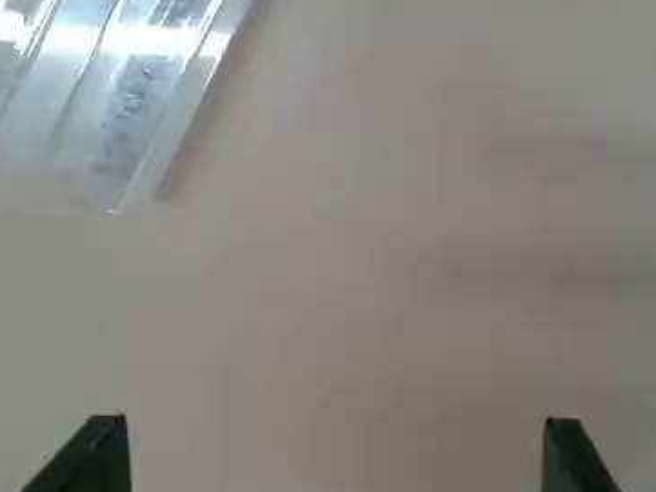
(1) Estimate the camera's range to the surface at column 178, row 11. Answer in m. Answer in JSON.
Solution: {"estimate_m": 0.552}
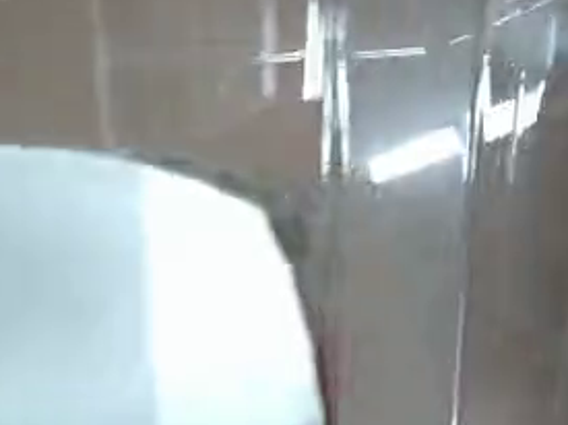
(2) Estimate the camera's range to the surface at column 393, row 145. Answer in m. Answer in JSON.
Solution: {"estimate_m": 0.332}
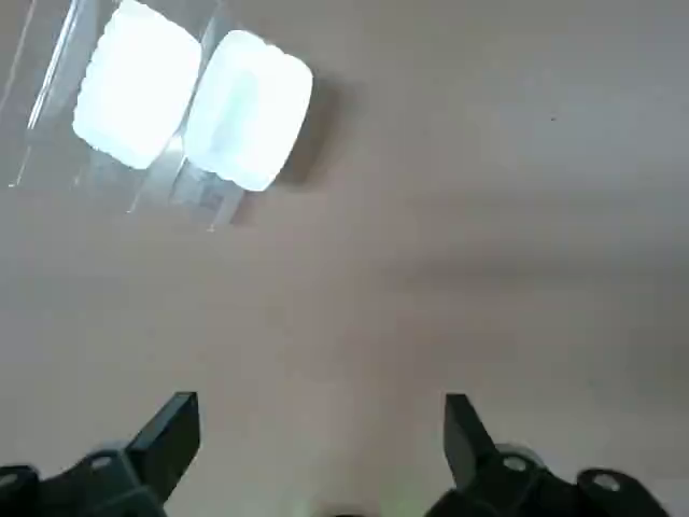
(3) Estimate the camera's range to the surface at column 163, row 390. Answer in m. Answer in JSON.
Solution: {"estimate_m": 0.655}
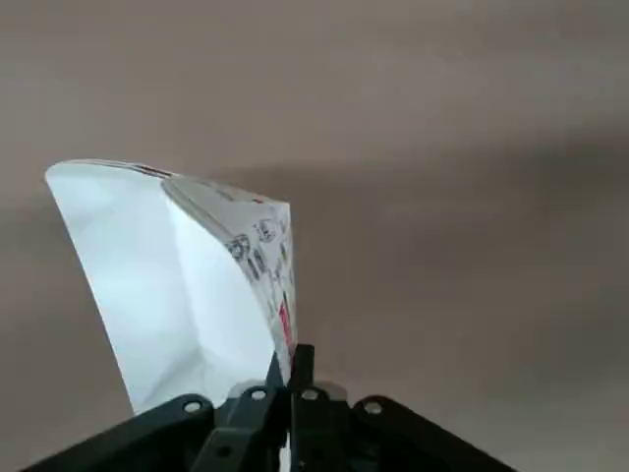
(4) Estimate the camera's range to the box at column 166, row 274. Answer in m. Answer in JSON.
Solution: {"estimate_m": 0.164}
